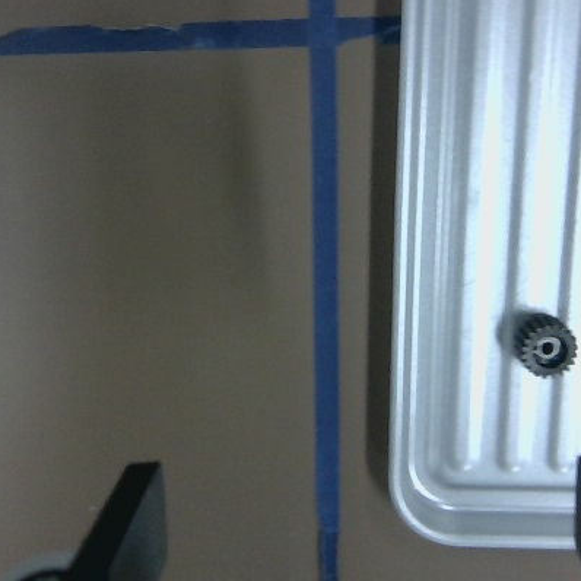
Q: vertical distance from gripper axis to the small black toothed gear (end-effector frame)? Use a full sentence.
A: From the hand camera's perspective, the small black toothed gear is offset from the gripper centerline by 0.4 cm up.
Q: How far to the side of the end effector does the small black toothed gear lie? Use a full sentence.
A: Measured left/right from the fingertips, the small black toothed gear sits 7.5 cm right.
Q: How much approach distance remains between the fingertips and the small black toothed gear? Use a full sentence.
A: Looking down the gripper's axis, the fingertips are behind the small black toothed gear by 9.5 cm.
